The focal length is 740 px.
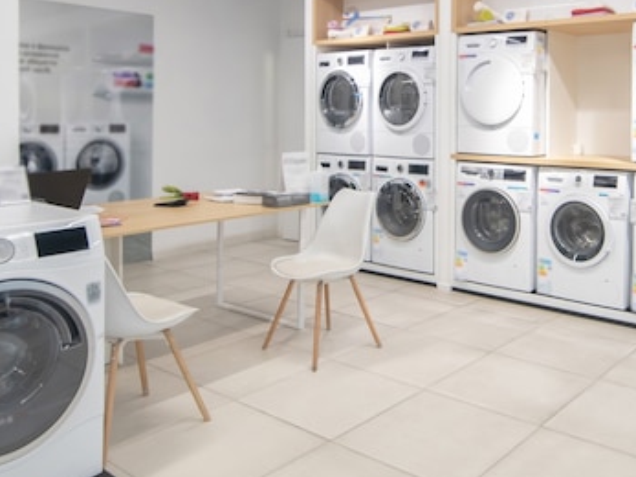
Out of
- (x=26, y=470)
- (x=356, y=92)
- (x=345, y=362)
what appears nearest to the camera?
(x=26, y=470)

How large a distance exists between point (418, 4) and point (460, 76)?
49.4 inches

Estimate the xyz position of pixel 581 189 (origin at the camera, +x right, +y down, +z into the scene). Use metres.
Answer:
(1.64, -0.30, 4.45)

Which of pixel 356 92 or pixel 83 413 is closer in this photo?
pixel 83 413

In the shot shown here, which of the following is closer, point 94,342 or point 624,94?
point 94,342

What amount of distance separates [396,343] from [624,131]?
2197mm

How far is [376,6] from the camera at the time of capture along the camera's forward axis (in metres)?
6.37

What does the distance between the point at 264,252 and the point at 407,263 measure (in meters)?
1.89

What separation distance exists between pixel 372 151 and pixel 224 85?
2190 millimetres

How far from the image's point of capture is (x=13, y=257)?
85.7 inches

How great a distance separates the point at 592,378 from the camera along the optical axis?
3.55 metres

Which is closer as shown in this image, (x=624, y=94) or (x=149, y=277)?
(x=624, y=94)

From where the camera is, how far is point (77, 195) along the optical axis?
3.74 m

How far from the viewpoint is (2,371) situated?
2.24 metres

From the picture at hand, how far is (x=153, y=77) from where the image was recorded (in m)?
6.71

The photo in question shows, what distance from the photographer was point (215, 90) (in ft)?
23.8

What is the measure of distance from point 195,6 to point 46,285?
17.3 ft

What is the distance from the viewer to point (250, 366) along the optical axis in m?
3.87

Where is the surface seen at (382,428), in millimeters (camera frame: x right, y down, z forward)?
(269, 788, 3060)

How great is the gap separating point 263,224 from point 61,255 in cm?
566

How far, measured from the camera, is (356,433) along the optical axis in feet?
9.88

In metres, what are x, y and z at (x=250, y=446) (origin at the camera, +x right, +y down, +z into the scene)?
(-0.26, 0.81, 2.93)

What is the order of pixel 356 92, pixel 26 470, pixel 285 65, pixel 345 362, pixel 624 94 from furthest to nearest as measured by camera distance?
pixel 285 65
pixel 356 92
pixel 624 94
pixel 345 362
pixel 26 470
